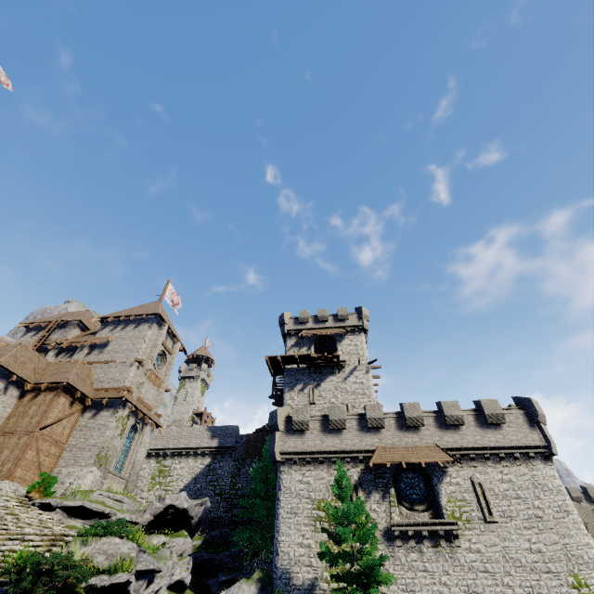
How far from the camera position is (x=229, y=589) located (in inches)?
739

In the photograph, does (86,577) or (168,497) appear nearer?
(86,577)

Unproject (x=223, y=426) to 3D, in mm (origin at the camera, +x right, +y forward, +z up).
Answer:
(-9565, 38500, -16784)

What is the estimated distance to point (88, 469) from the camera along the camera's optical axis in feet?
69.5

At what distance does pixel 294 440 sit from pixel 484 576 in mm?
13810

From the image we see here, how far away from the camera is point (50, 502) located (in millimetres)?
17922

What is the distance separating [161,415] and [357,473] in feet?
64.9

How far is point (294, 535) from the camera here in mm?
19953

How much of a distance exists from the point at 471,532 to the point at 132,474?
25828 mm

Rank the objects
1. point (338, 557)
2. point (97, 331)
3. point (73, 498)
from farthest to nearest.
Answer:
1. point (97, 331)
2. point (73, 498)
3. point (338, 557)

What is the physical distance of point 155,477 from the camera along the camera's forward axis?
117ft

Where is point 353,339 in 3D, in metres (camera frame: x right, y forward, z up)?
(6.91, 36.53, -5.19)

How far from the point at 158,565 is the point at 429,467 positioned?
705 inches

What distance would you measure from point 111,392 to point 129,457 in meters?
5.69

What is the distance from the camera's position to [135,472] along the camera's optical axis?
1006 inches

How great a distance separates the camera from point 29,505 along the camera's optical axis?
17.3 meters

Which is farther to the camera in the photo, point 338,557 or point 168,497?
point 168,497

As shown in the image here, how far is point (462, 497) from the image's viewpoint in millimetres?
20281

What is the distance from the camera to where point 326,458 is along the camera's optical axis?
22.9m

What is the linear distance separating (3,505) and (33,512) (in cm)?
169

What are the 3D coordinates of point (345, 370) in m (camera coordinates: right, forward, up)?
(5.54, 33.75, -8.38)

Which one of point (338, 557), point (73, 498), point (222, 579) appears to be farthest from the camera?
point (222, 579)

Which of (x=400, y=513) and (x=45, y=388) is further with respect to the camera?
(x=45, y=388)
